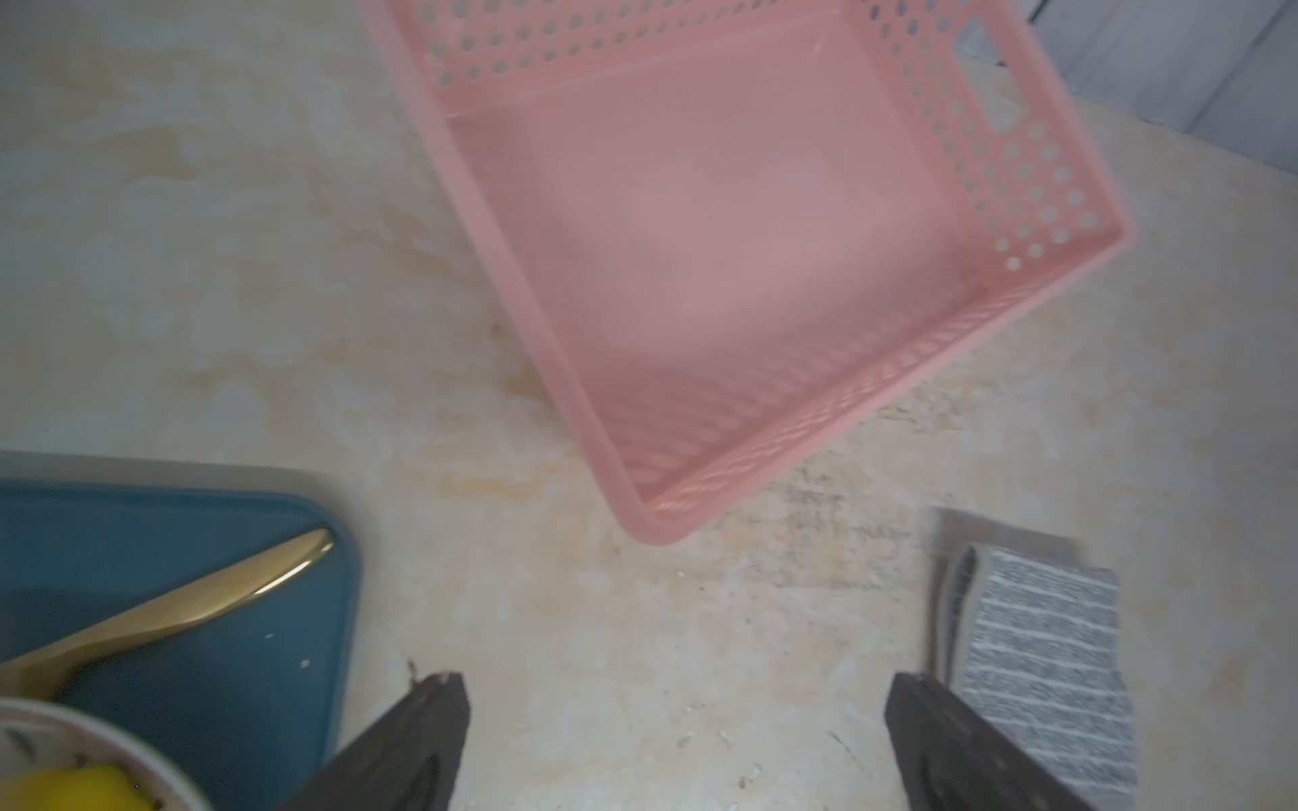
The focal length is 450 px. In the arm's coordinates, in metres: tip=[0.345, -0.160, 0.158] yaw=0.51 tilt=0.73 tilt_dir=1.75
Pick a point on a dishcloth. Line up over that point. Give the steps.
Dishcloth: at (1025, 615)
Spot straight below the gripper: (578, 584)
Offset right in the picture ≈ 0.270 m
Offset up in the picture ≈ -0.025 m
Picture right, in the arm's axes = (cos(yaw), sin(yaw)) = (cos(0.51), sin(0.51)) = (0.873, 0.488)
Picture up, in the arm's axes = (-sin(yaw), cos(yaw)) = (-0.488, 0.873)
Move = offset right · picture right + offset up · picture up = 0.270 · (0.873, 0.488) + (-0.025) · (-0.488, 0.873) = (0.248, 0.110) m
Target = tip + move = (0.345, -0.160) + (0.248, 0.110) = (0.593, -0.050) m
Length of the move = √(0.248² + 0.110²) = 0.271 m
Lined up already (within 0.02 m)? 0.271 ≥ 0.02, so no
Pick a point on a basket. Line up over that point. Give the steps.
Basket: at (759, 217)
Spot straight below the gripper: (578, 584)
Offset right in the picture ≈ 0.104 m
Offset up in the picture ≈ 0.203 m
Picture right, in the arm's axes = (cos(yaw), sin(yaw)) = (cos(0.51), sin(0.51)) = (0.873, 0.488)
Picture up, in the arm's axes = (-sin(yaw), cos(yaw)) = (-0.488, 0.873)
Move = offset right · picture right + offset up · picture up = 0.104 · (0.873, 0.488) + 0.203 · (-0.488, 0.873) = (-0.008, 0.228) m
Target = tip + move = (0.345, -0.160) + (-0.008, 0.228) = (0.337, 0.068) m
Length of the move = √((-0.008)² + 0.228²) = 0.228 m
Lined up already (within 0.02 m)? 0.228 ≥ 0.02, so no
